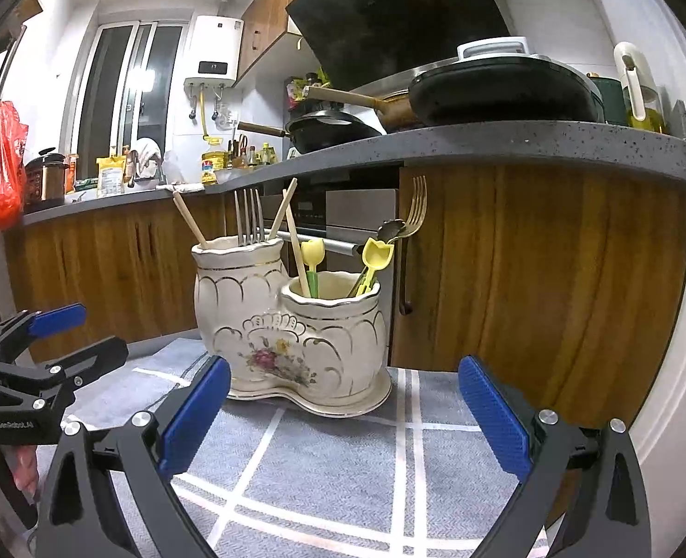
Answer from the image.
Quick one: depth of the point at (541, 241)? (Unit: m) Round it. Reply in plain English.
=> In this image, the depth of the point at (541, 241) is roughly 0.27 metres.
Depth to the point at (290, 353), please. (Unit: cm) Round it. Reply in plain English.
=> The point at (290, 353) sits 21 centimetres from the camera.
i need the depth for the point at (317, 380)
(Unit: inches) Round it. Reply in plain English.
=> Measured from the camera, the point at (317, 380) is 8 inches away.
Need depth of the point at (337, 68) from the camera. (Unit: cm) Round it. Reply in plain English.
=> The estimated depth of the point at (337, 68) from the camera is 105 centimetres.
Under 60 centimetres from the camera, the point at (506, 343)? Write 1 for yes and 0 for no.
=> 1
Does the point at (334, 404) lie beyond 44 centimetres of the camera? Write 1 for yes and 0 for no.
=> 0
